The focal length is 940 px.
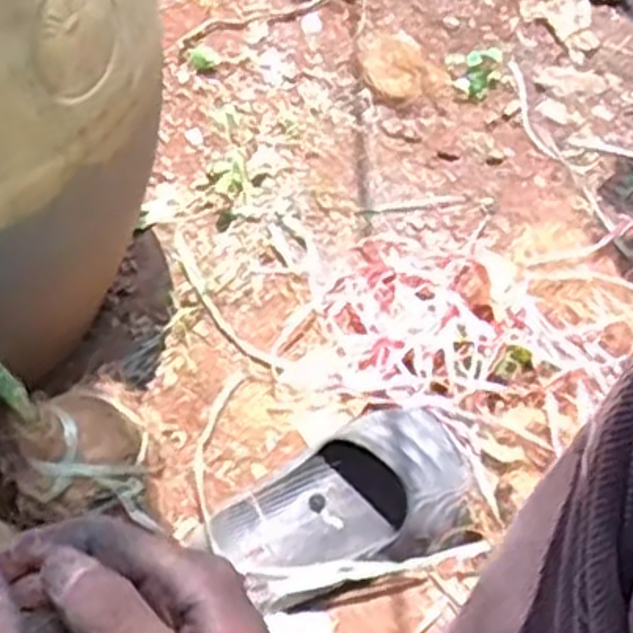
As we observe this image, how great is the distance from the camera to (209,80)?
1145 mm

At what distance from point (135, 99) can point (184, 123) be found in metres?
0.443

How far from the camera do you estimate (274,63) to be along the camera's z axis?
117.5 cm

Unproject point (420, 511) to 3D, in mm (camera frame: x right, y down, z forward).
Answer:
(77, 141, 726)

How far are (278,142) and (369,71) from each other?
175 mm

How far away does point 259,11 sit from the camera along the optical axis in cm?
122.7

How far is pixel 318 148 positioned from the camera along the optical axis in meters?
1.094

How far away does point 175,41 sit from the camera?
1169mm

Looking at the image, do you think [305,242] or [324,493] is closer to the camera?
[324,493]

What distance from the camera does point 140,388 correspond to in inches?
34.37

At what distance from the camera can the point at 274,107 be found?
1.129m

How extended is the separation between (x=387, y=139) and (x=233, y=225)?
0.242m

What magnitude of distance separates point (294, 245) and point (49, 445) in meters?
0.366

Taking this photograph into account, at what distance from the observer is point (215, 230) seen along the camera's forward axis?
99.3 cm

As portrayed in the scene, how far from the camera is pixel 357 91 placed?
1155mm

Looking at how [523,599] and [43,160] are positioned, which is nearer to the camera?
[523,599]

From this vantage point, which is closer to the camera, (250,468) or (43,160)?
(43,160)

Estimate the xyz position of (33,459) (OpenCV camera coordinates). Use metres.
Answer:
(-0.207, 0.102, 0.716)

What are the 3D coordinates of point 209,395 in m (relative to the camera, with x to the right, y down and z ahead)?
(-0.096, 0.068, 0.872)

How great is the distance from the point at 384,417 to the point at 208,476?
0.153 m

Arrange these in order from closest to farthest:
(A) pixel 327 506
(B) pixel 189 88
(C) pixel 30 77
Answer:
(C) pixel 30 77
(A) pixel 327 506
(B) pixel 189 88

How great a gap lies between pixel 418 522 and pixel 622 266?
1.294ft

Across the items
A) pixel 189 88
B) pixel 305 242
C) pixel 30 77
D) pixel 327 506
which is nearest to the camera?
pixel 30 77
